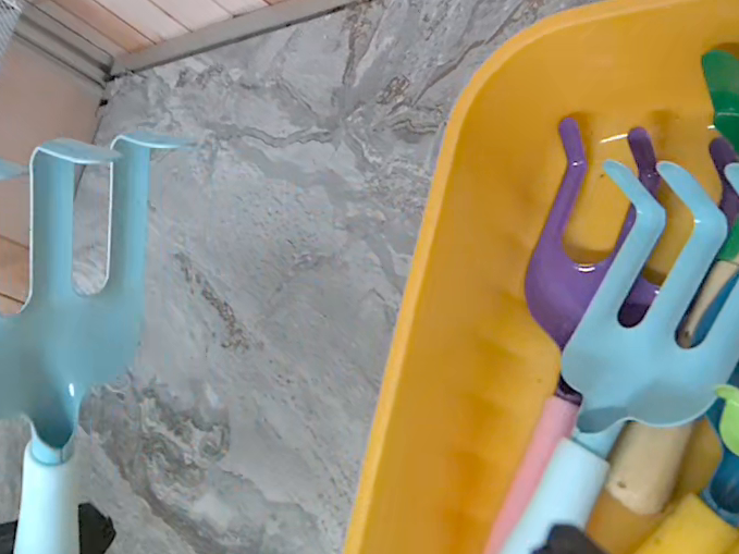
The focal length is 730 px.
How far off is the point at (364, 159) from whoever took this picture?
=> roughly 47.1cm
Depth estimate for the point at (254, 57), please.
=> roughly 59.6cm
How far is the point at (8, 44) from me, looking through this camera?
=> roughly 66.0cm
